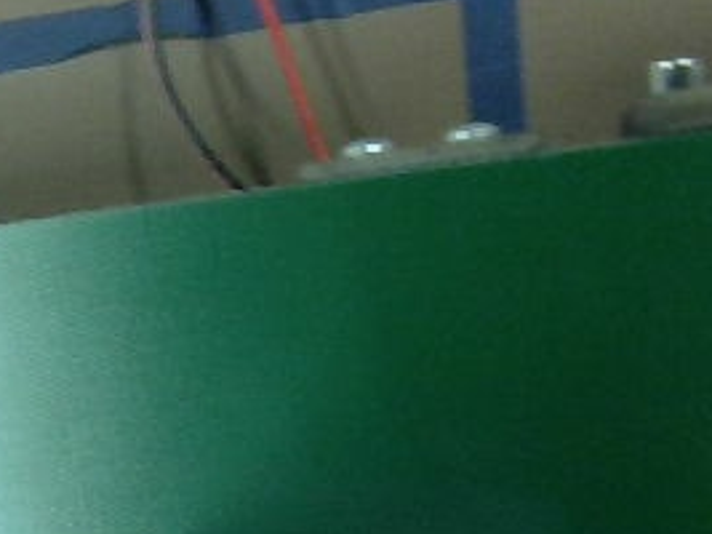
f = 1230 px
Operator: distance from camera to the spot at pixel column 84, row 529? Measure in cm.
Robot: 18.3
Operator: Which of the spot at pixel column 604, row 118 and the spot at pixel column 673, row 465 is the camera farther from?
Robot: spot at pixel column 604, row 118
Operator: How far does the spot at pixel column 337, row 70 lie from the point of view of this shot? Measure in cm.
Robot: 26.4
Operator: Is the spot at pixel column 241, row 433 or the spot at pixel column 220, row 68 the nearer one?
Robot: spot at pixel column 241, row 433
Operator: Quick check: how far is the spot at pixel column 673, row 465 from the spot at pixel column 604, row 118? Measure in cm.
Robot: 10.6
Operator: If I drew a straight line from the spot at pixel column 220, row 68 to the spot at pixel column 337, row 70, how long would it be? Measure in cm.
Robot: 2.5
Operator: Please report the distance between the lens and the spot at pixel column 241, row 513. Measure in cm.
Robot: 18.0
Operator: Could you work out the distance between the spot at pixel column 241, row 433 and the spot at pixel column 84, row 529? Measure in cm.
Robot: 3.0
